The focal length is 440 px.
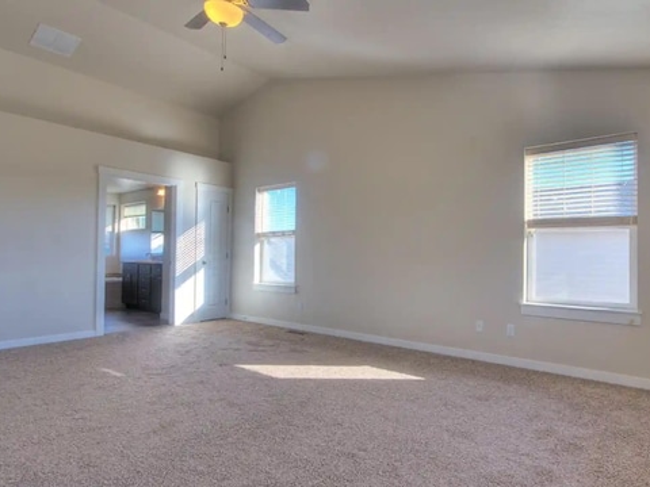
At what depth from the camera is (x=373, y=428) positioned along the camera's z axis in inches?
106

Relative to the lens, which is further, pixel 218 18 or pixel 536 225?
pixel 536 225

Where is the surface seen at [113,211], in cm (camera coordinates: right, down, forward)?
(-436, -66, 929)

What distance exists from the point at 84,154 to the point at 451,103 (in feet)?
14.2

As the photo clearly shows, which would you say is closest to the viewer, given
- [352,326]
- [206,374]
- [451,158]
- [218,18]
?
[218,18]

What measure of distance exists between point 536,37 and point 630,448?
9.46 ft

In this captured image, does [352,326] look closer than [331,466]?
No

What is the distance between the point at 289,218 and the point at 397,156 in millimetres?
1916

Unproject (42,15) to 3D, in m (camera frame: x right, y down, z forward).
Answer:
(-2.82, -2.28, 4.53)

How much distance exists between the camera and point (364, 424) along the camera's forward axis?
277 centimetres

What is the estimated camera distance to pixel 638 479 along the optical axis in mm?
2076

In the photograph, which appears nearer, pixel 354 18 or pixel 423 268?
pixel 354 18

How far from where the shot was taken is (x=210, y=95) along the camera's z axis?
6532mm

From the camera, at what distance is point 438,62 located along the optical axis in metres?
4.27

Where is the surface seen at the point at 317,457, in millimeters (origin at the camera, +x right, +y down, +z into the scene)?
(-36, 1135, 2325)

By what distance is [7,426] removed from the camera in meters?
2.75

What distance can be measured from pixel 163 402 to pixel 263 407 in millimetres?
730

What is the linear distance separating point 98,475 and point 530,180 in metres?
3.99

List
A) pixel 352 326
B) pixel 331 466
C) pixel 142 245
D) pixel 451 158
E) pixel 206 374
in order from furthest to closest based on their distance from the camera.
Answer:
1. pixel 142 245
2. pixel 352 326
3. pixel 451 158
4. pixel 206 374
5. pixel 331 466

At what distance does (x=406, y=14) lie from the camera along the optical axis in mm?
3321

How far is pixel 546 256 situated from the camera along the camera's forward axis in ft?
13.2

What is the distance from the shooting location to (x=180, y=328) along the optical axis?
6057 millimetres

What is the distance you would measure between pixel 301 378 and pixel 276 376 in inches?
8.4
